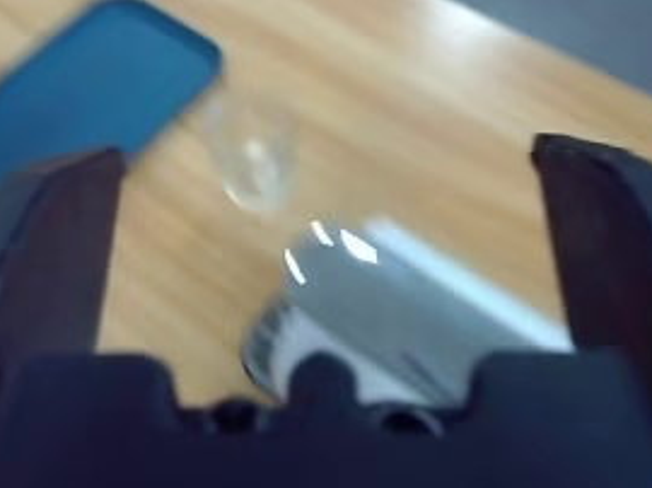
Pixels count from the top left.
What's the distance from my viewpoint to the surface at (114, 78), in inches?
The camera is 26.2 in from the surface at (114, 78).

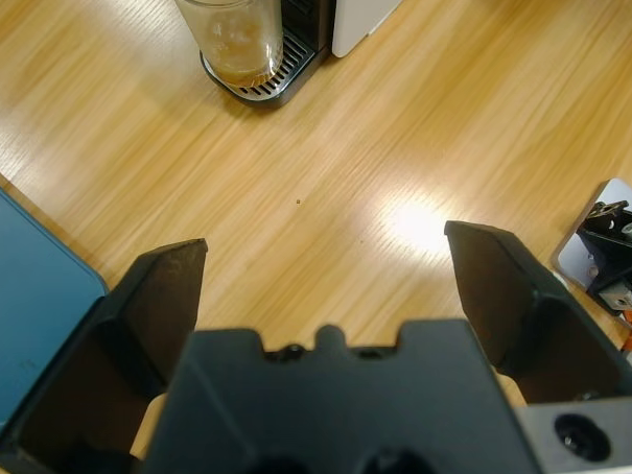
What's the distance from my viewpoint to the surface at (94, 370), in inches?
The camera is 2.7 in from the surface at (94, 370).

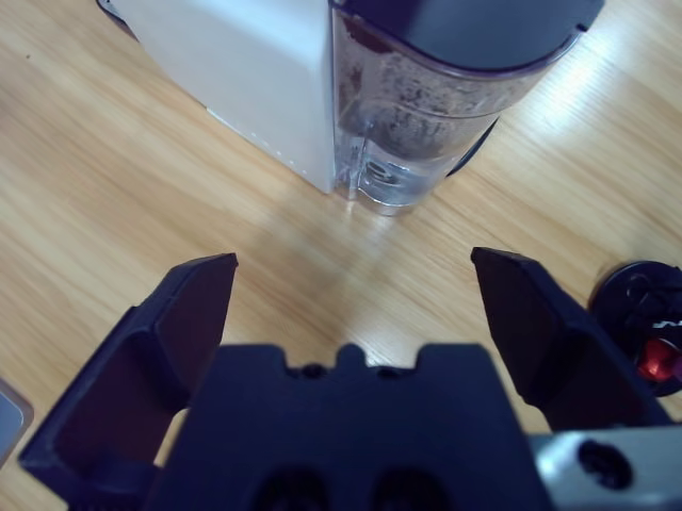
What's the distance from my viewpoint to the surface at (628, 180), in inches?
The camera is 10.8 in from the surface at (628, 180).

